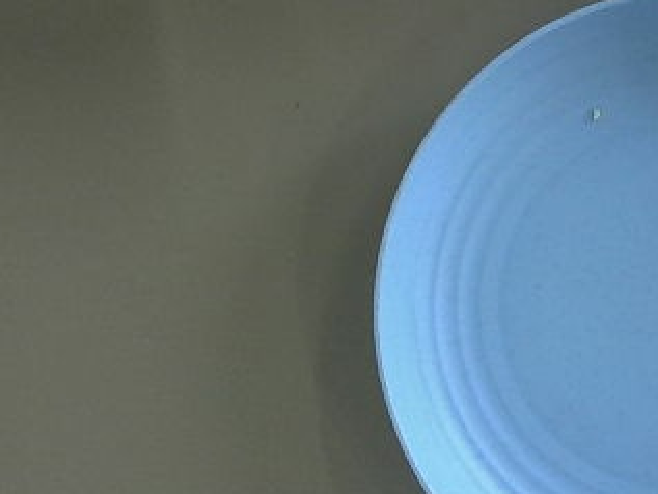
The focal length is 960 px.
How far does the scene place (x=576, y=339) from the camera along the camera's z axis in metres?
0.36

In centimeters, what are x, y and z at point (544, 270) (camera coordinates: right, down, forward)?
(8.1, 0.9, 35.7)

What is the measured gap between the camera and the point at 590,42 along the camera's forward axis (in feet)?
1.12

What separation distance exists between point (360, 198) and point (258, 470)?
109 mm

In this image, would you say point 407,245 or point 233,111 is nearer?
point 407,245

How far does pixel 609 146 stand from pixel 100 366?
8.22 inches

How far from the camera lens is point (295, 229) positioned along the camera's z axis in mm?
369

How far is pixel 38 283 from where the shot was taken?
1.229ft

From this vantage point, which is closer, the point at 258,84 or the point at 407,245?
the point at 407,245

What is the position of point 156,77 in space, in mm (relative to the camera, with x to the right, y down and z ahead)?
(-66, -65, 370)

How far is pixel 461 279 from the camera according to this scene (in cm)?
35.5

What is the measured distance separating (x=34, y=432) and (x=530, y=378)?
0.614 ft

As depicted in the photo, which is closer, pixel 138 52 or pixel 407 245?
pixel 407 245

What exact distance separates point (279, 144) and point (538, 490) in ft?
0.53

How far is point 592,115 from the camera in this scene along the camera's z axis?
13.89 inches

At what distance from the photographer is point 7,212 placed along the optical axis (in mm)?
375

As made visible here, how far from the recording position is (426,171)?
0.34 meters

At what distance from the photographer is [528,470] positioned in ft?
1.17

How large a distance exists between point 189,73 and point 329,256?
8.8cm

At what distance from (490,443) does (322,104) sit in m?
0.14

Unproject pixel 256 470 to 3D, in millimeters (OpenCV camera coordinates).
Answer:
(-27, 84, 371)
